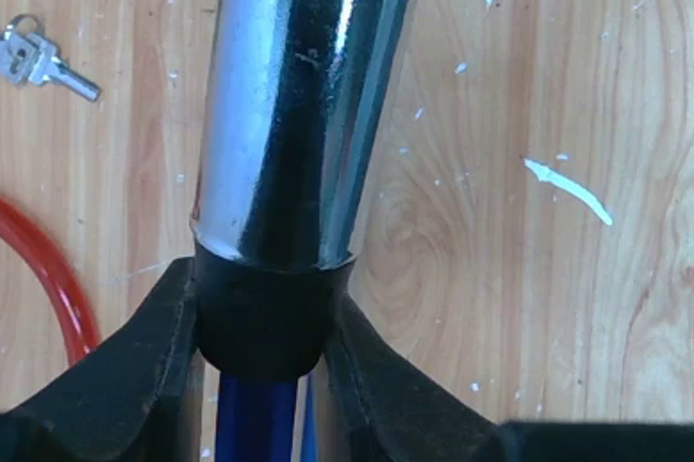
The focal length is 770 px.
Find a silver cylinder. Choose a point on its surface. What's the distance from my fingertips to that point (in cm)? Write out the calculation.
Where the fingertips would meet: at (272, 293), depth ≈ 14.9 cm
Silver cylinder: at (311, 18), depth ≈ 8.8 cm
Ahead = object depth - fingertip depth = 8.8 - 14.9 = -6.1 cm
Right of the fingertips ≈ 0.5 cm
Down from the fingertips ≈ -3.9 cm
Total distance = sqrt(ahead^2 + right^2 + down^2) = sqrt((-6.1)^2 + 0.5^2 + (-3.9)^2) = 7.3 cm
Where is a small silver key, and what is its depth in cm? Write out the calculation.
Location: (27, 63)
Edges: (9, 80), (51, 42)
Size in pixels = sqrt((51 - 9)^2 + (80 - 42)^2) = 57 px
True size ≈ 2.4 cm
Distance from the camera = focal length * true size / size in pixels = 770 * 2.4 / 57 = 32.4 cm
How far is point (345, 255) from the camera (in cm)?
10.5
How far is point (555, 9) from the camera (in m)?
0.258
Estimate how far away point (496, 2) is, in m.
0.264
